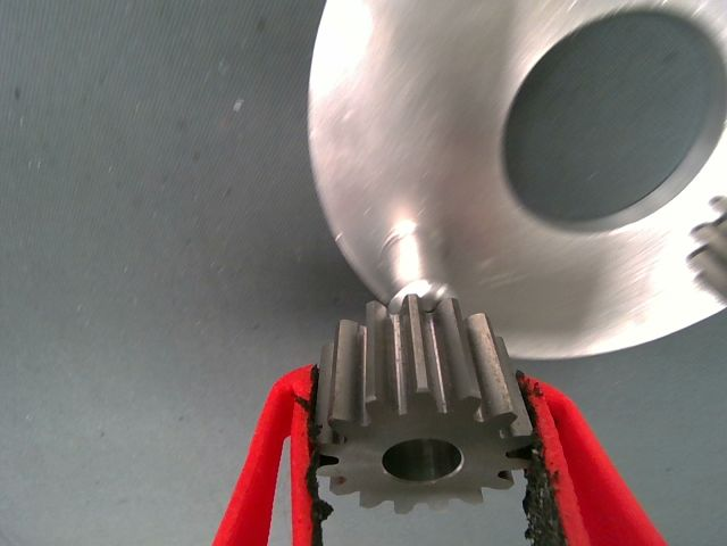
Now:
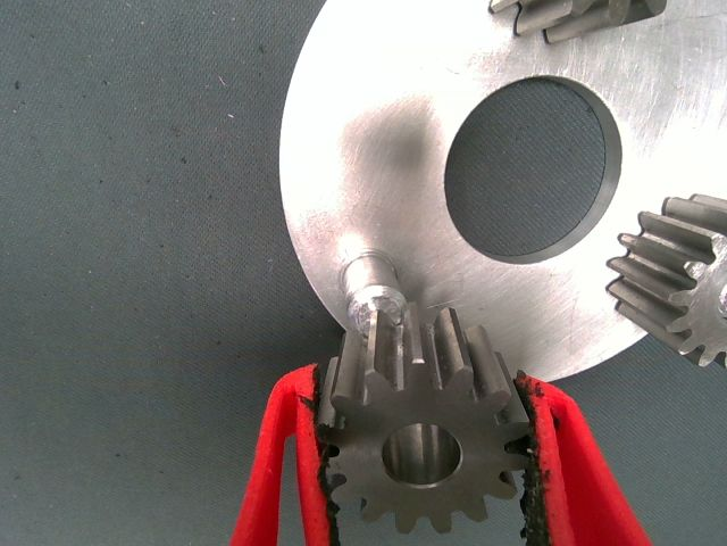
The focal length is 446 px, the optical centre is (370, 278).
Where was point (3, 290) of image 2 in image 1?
[54, 290]
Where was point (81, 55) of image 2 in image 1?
[71, 53]
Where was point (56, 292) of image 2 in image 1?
[99, 290]
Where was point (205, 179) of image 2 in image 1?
[220, 174]
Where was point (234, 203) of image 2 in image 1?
[254, 196]
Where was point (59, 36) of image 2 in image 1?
[45, 35]
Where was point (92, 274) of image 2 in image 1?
[128, 272]
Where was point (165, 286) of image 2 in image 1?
[198, 279]
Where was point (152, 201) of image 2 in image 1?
[172, 200]
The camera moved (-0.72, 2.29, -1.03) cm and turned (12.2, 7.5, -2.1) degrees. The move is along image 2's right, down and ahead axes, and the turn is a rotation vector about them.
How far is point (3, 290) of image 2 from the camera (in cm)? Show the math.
Match in image 1: (54, 290)
Lens distortion: small
Without the rotation = (54, 290) rotated by (-12.2, -7.5, 2.1) degrees = (-57, 380)
Parallax in y = 380 - 290 = 90 px
Pixels from centre = 380 - 278 = 102 px
Depth = (focal length · move down - pixels from centre · move ahead) / parallax = (446 · 2.29 - 102 · (-1.03)) / 90 = (1021.34 - (-105.06)) / 90 = 1126.4 / 90 = 12.5 cm
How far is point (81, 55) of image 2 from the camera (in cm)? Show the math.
Match in image 1: (71, 53)
Lens distortion: small
Without the rotation = (71, 53) rotated by (-12.2, -7.5, 2.1) degrees = (17, 135)
Parallax in y = 135 - 55 = 80 px
Pixels from centre = 135 - 278 = -143 px
Depth = (focal length · move down - pixels from centre · move ahead) / parallax = (446 · 2.29 - (-143) · (-1.03)) / 80 = (1021.34 - 147.29) / 80 = 874.05 / 80 = 10.9 cm
